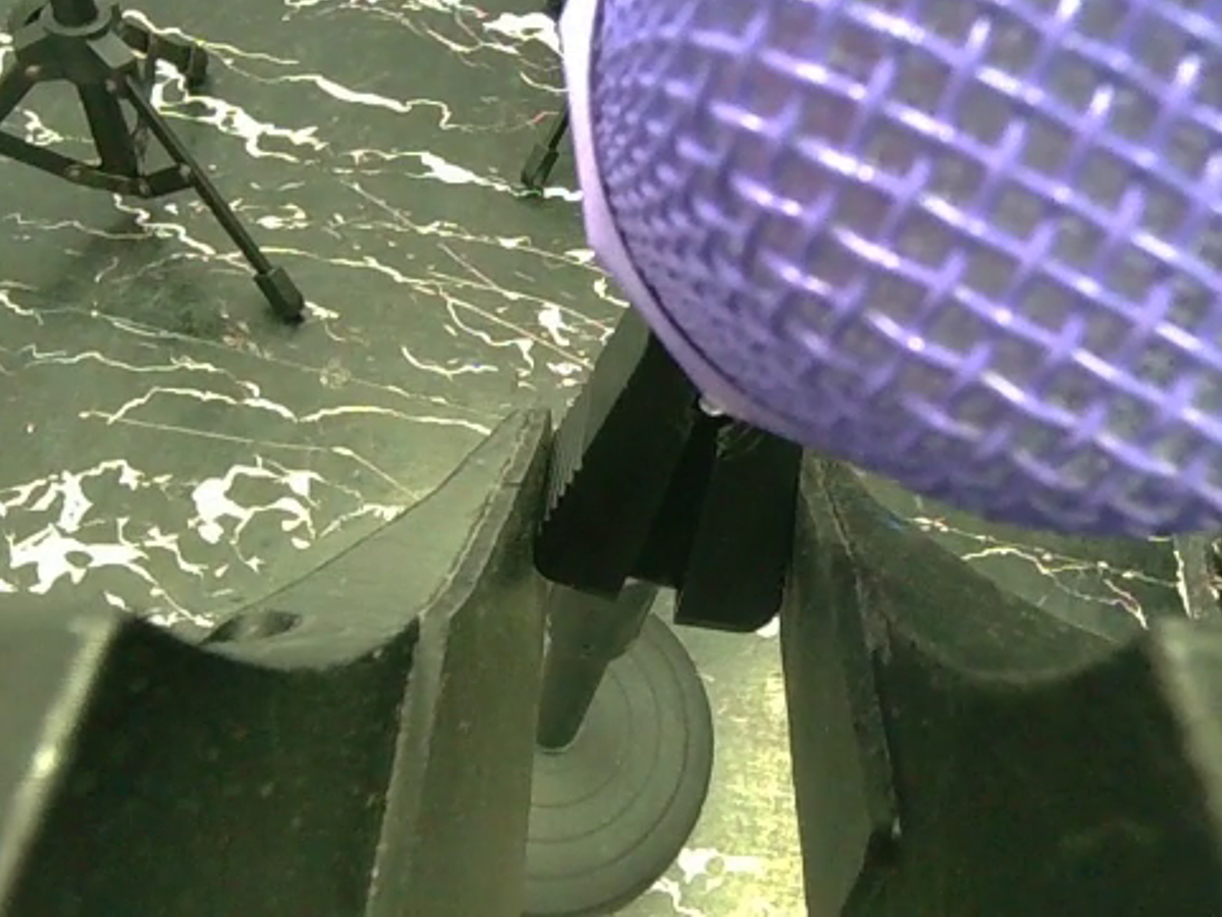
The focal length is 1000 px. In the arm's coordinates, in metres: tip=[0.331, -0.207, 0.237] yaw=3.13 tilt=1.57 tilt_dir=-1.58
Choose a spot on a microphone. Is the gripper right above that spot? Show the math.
Microphone: at (1037, 52)
Where the gripper would land: (539, 807)
Offset right in the image ≈ 0.002 m
Offset up in the image ≈ -0.038 m (measured parallel to the ground, though from here the point appears above the landing spot)
Image right, in the arm's axes = (cos(yaw), sin(yaw)) = (cos(3.13), sin(3.13)) = (-1.000, 0.012)
Image up, in the arm's axes = (-sin(yaw), cos(yaw)) = (-0.012, -1.000)
Move = offset right · image right + offset up · image up = 0.002 · (-1.000, 0.012) + (-0.038) · (-0.012, -1.000) = (-0.002, 0.038) m
Target = tip + move = (0.331, -0.207) + (-0.002, 0.038) = (0.329, -0.169) m
Length of the move = √((-0.002)² + 0.038²) = 0.038 m
Lined up (within 0.02 m)? 0.038 ≥ 0.02, so no
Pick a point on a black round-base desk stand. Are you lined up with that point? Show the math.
Black round-base desk stand: at (626, 720)
Where the gripper would land: (539, 807)
Offset right in the image ≈ 0.026 m
Offset up in the image ≈ 0.025 m
Image right, in the arm's axes = (cos(yaw), sin(yaw)) = (cos(3.13), sin(3.13)) = (-1.000, 0.012)
Image up, in the arm's axes = (-sin(yaw), cos(yaw)) = (-0.012, -1.000)
Move = offset right · image right + offset up · image up = 0.026 · (-1.000, 0.012) + 0.025 · (-0.012, -1.000) = (-0.026, -0.025) m
Target = tip + move = (0.331, -0.207) + (-0.026, -0.025) = (0.305, -0.232) m
Length of the move = √((-0.026)² + (-0.025)²) = 0.036 m
Lined up (within 0.02 m)? 0.036 ≥ 0.02, so no
